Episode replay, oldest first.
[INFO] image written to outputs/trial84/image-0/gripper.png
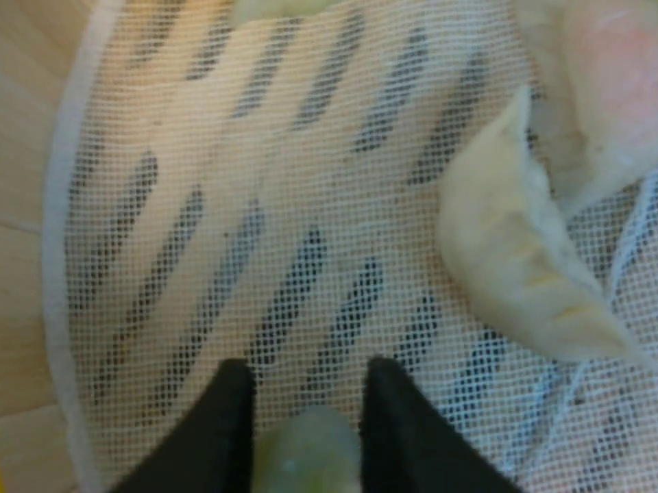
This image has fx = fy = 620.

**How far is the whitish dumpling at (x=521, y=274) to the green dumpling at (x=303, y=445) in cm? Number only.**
5.0

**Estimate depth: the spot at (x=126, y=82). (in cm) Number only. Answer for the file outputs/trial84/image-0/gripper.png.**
13.3

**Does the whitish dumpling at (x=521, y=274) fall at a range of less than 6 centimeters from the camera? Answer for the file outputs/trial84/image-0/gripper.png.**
no

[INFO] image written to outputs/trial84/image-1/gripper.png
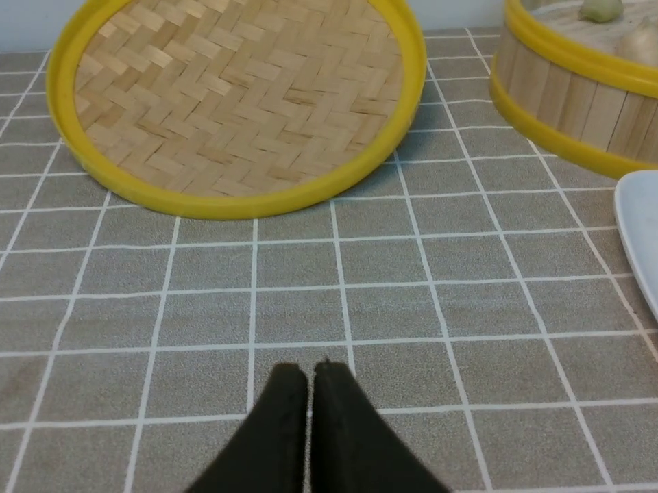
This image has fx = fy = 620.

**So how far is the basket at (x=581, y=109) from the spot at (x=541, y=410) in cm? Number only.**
21.0

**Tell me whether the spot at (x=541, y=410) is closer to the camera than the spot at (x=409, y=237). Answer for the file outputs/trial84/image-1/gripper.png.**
yes

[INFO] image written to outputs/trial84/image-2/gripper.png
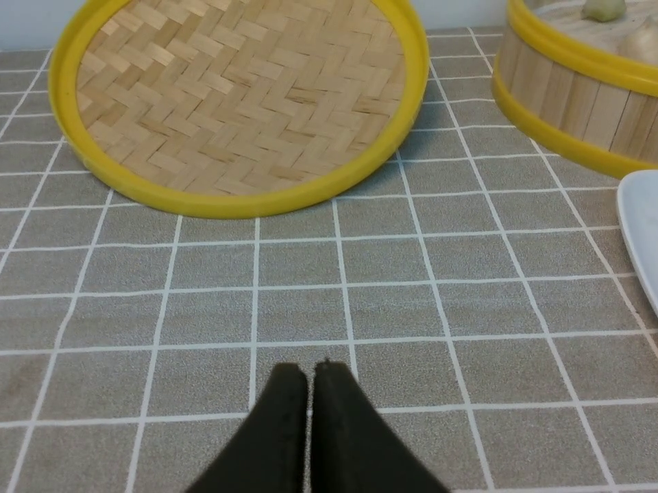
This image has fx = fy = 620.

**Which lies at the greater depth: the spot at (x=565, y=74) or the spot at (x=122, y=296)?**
spot at (x=565, y=74)

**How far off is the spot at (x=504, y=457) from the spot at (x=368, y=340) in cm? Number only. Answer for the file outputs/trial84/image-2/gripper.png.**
8.0

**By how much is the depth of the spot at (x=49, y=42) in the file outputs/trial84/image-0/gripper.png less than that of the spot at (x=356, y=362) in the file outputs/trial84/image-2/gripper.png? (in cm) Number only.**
17.0

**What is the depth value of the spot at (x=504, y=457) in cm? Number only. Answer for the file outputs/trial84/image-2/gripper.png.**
25.5

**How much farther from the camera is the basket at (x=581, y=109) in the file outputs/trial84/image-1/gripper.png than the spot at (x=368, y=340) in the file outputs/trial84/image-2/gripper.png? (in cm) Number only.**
9.7

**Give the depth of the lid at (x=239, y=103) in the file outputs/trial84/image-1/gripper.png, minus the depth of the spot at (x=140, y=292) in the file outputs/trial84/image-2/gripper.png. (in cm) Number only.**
11.8

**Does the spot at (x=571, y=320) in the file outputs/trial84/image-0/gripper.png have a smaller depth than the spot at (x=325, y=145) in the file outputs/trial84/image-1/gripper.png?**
yes

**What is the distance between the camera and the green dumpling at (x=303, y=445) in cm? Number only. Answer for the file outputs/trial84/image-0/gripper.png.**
11.5

